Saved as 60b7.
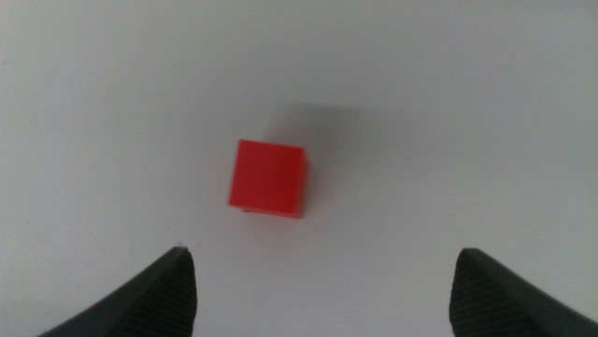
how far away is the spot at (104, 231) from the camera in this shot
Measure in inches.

14.0 inches

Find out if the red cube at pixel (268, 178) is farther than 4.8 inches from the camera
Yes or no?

Yes

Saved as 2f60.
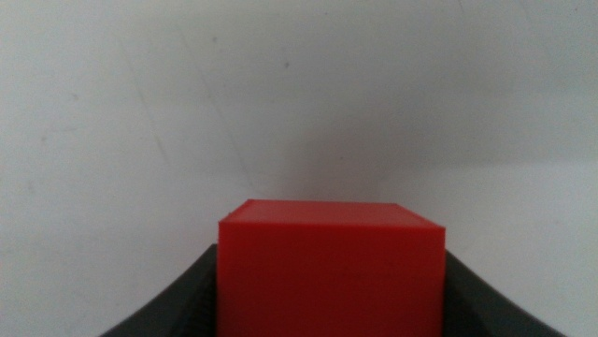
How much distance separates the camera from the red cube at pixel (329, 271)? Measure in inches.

3.9 inches

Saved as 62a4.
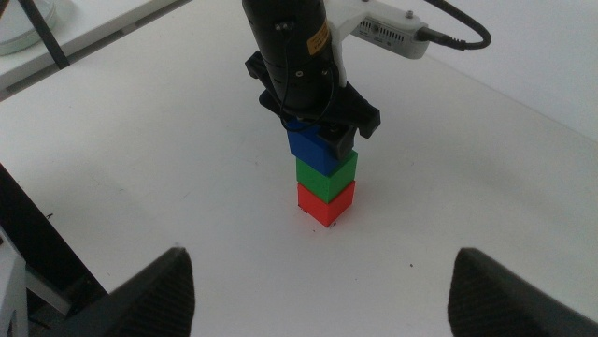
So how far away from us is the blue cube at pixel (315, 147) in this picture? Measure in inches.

15.9 inches

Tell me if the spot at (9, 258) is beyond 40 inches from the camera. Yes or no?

No

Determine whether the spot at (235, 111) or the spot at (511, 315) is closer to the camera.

The spot at (511, 315)

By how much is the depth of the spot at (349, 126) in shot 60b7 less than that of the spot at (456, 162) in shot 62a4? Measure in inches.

9.0 inches

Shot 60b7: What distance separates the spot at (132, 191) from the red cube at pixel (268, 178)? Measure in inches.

5.6 inches

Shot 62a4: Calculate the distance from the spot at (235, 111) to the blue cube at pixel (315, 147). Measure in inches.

10.7 inches

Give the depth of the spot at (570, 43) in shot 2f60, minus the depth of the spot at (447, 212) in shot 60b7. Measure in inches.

-6.7 inches

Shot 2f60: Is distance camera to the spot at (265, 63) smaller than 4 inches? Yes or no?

No

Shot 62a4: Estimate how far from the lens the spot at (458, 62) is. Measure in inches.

27.5 inches

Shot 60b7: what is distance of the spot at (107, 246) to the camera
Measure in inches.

14.0 inches

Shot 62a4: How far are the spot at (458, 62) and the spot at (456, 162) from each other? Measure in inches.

8.1 inches

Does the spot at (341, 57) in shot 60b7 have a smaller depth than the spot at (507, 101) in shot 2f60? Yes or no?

No

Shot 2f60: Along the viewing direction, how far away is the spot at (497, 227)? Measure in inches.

6.4 inches

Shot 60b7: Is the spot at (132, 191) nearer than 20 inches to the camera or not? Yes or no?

Yes

